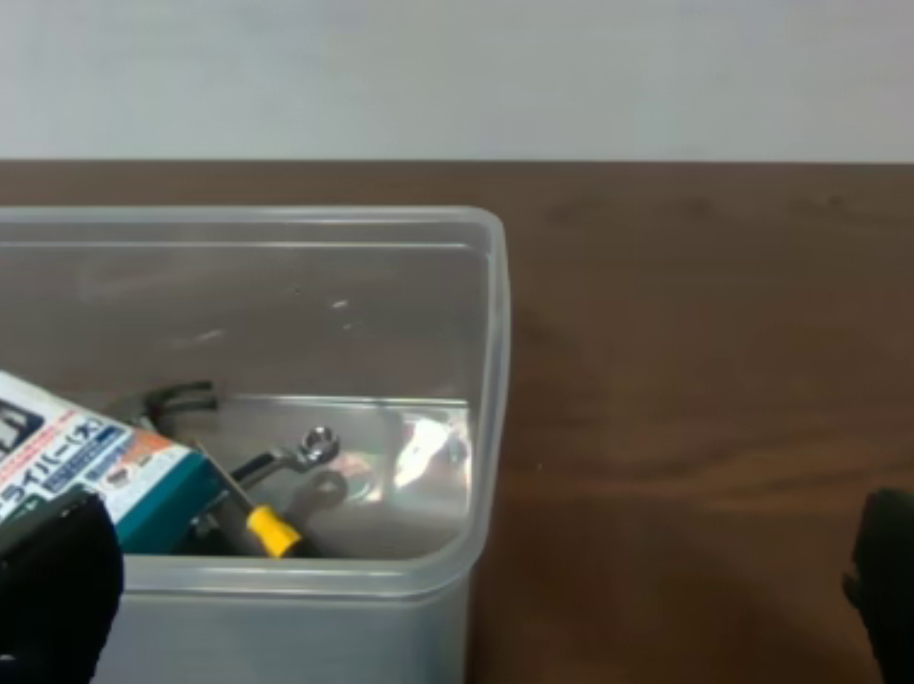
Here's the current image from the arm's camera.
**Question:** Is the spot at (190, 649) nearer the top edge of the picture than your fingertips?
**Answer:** No.

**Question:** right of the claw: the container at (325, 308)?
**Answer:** no

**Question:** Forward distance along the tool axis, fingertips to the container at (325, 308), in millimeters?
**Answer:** Roughly 247 mm ahead of the tips.

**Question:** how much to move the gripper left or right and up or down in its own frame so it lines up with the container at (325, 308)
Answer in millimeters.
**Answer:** Shift 69 mm to the left and 95 mm down.

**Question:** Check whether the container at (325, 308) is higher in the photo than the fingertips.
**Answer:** Yes.

